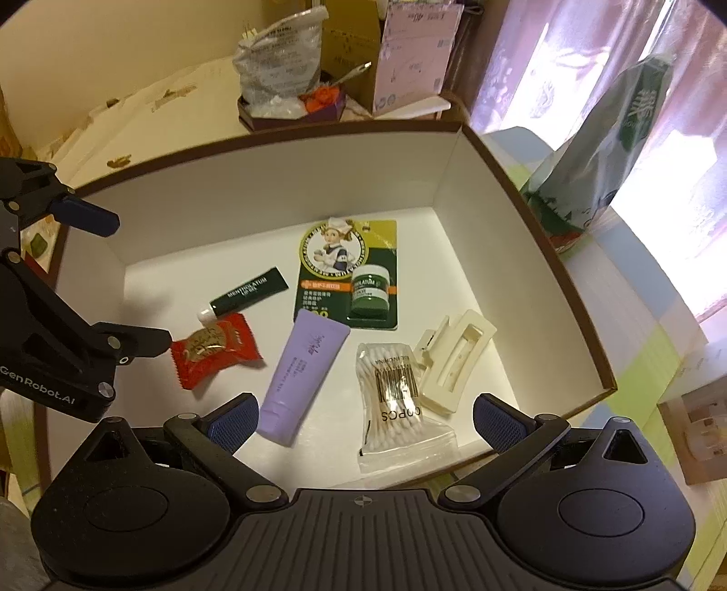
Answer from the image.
Query: Is the purple tube narrow enough for a 3.3 inches grip? Write 1 for yes and 0 for no.
Result: 1
Query: would the purple tube travel farther from the camera or closer to it on its way to the cardboard box at (x=407, y=54)?
Result: farther
Query: If someone slid the cardboard box at (x=407, y=54) over to the purple tube, would it travel up or down in the frame?
Result: down
